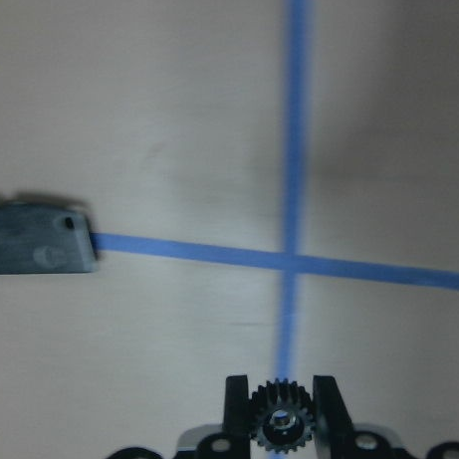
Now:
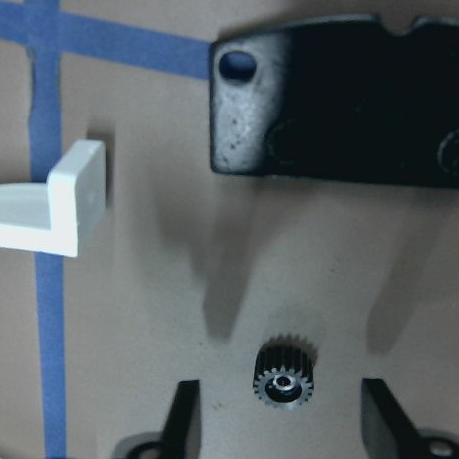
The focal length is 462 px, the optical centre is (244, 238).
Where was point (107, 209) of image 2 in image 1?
out of view
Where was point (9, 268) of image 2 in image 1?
out of view
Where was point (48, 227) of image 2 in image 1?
out of view
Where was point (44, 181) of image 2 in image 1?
out of view
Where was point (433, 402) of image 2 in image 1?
[66, 400]
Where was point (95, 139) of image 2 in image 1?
out of view
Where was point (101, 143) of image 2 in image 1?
out of view
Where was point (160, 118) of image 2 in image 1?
out of view
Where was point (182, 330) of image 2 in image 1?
out of view
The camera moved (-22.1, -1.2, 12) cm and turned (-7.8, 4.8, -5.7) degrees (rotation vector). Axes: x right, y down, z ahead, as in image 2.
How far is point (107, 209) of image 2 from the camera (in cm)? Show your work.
In image 1: out of view, so can't triangulate
Depth by eye ≈ 14.9 cm
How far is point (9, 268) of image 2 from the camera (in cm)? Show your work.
In image 1: out of view, so can't triangulate
Depth by eye ≈ 16.4 cm
